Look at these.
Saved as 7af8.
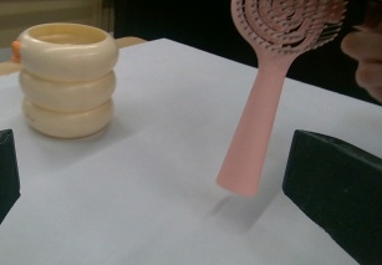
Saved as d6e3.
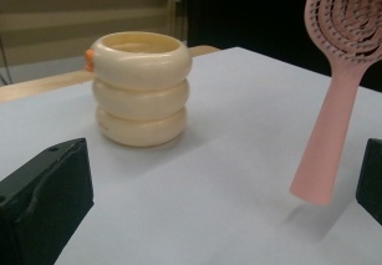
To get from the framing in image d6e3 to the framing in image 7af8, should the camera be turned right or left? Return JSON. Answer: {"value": "right"}
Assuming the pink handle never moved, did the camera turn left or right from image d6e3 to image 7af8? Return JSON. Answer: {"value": "right"}
